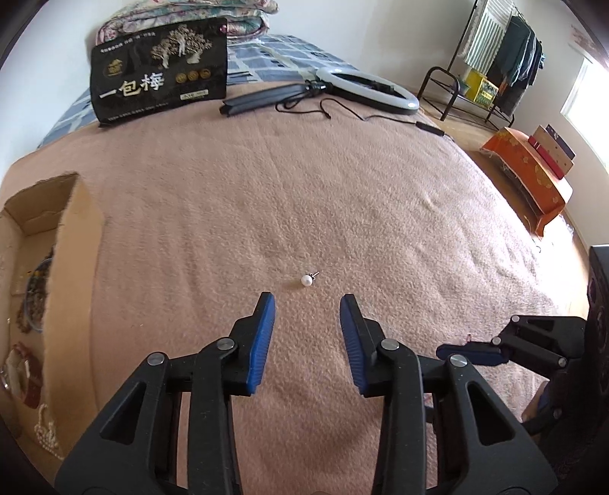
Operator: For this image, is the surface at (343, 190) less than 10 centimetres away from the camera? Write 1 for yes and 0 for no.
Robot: 0
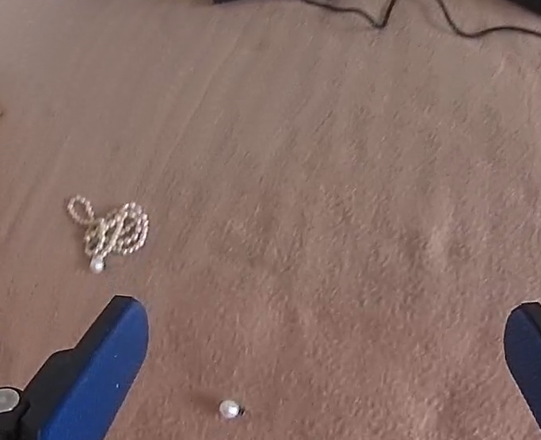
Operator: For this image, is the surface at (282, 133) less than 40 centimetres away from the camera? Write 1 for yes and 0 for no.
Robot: 1
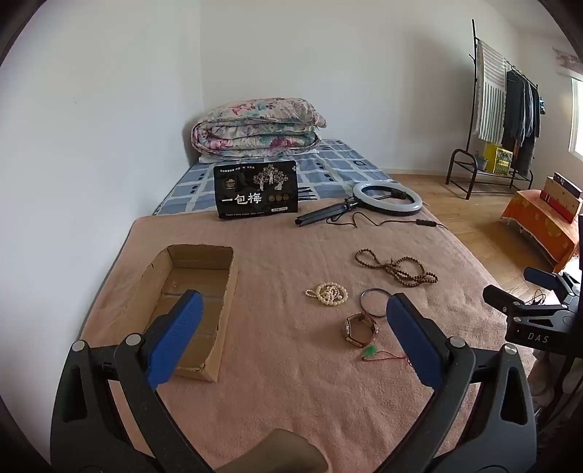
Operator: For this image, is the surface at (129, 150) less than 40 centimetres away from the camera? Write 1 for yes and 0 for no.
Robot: 0
